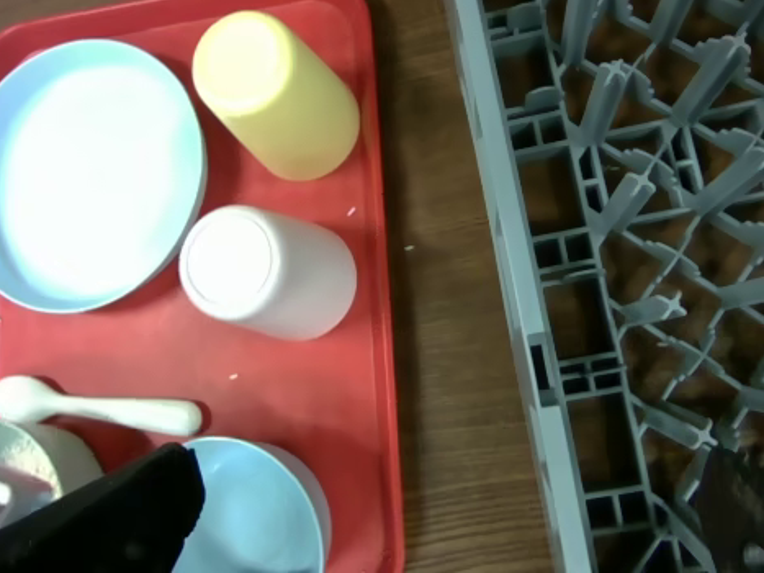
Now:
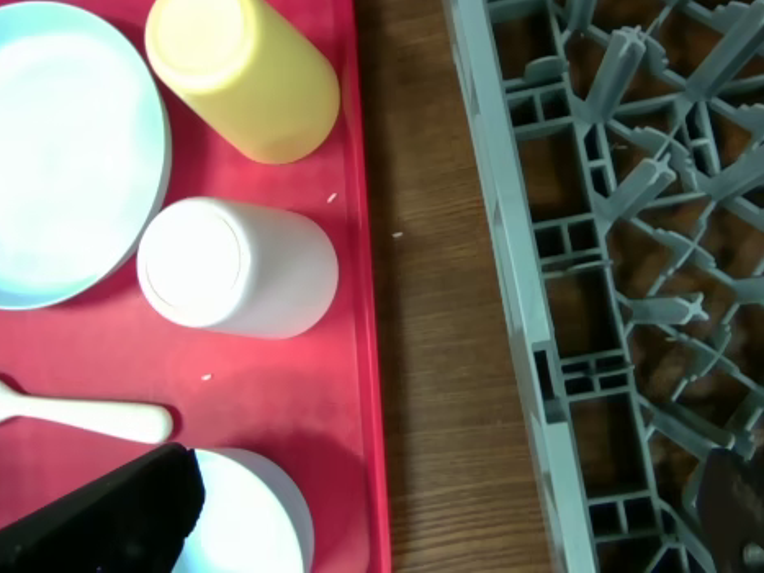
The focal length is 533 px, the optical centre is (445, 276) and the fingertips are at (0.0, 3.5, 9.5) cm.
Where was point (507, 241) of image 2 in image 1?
[507, 249]
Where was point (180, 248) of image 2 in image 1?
[219, 250]
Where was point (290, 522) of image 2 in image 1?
[313, 513]
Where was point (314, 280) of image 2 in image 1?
[335, 287]
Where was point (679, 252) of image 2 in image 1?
[666, 262]
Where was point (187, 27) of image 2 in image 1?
[230, 57]
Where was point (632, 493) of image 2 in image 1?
[626, 488]
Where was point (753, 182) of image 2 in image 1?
[731, 197]
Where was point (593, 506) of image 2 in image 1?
[589, 500]
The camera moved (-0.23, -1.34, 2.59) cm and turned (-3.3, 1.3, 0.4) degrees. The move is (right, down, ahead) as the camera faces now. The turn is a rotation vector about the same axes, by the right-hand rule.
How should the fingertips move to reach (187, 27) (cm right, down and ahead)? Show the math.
Same point in image 1: (230, 57)
Lens distortion: small
With the camera's turn undone = (230, 57) rotated by (3.3, -1.3, -0.4) degrees = (208, 19)
Disparity in x = 208 - 187 = 21 px
Pixels from centre = 208 - 445 = -237 px
Depth = (focal length * move right - pixels from centre * move ahead) / disparity = (533 * (-0.23) - (-237) * 2.59) / 21 = (-122.59 - (-613.83)) / 21 = 491.24 / 21 = 23.4 cm
Right of the camera: about -11.5 cm
Down from the camera: about -11.1 cm
From the fingertips = (right, down, depth) - fingertips = (-11.5, -11.1, 23.4) - (0.0, 3.5, 9.5) = (-11.5, -14.6, 13.9) cm
Is that point where the fingertips would close? no
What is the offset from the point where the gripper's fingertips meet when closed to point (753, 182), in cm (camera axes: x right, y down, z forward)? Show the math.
Same point in image 1: (731, 197)
Lens distortion: small
With the camera's turn undone = (731, 197) rotated by (3.3, -1.3, -0.4) degrees = (718, 164)
Disparity in x = 718 - 753 = -35 px
Pixels from centre = 718 - 445 = 273 px
Depth = (focal length * move right - pixels from centre * move ahead) / disparity = (533 * (-0.23) - 273 * 2.59) / (-35) = (-122.59 - 707.07) / (-35) = -829.66 / (-35) = 23.7 cm
Right of the camera: about 13.9 cm
Down from the camera: about -4.2 cm
From the fingertips = (right, down, depth) - fingertips = (13.9, -4.2, 23.7) - (0.0, 3.5, 9.5) = (13.9, -7.7, 14.2) cm
Is that point where the fingertips would close? no
